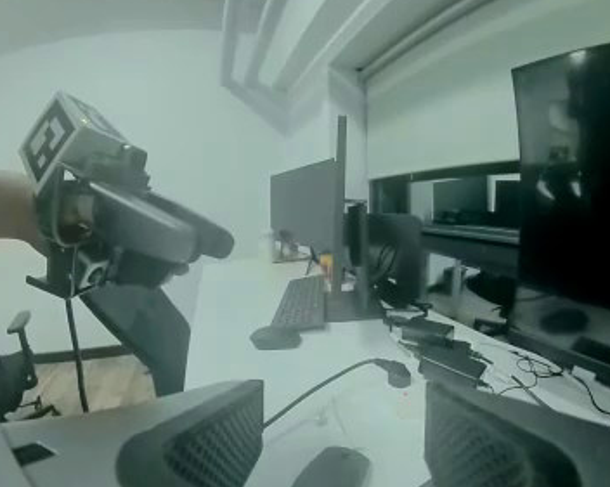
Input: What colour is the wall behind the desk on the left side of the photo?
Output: The wall is white.
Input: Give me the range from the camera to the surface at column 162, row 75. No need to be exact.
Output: The depth is 1734 millimetres.
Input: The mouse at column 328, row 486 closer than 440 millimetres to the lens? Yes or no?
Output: yes
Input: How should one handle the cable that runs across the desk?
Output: It should be lifted gently by its plug and should not be pulled sharply or bent tightly.
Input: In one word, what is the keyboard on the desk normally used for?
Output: Typing
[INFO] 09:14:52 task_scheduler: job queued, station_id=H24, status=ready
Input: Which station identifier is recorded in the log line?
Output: The recorded station identifier is H24.
